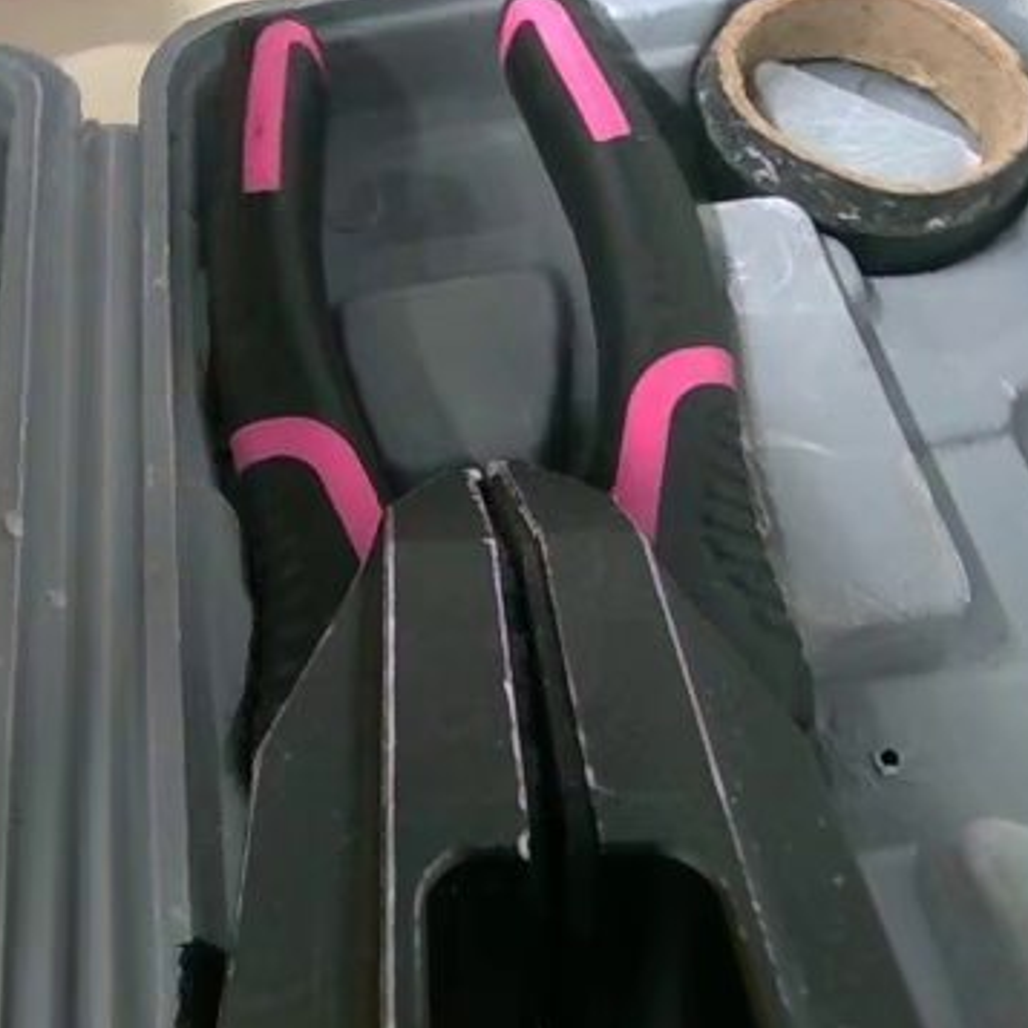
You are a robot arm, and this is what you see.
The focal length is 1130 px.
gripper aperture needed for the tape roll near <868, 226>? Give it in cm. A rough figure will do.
about 4 cm
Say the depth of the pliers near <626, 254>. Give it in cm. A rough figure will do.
about 12 cm
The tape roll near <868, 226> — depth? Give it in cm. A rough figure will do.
about 13 cm
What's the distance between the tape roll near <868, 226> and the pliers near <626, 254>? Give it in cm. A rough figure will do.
about 3 cm
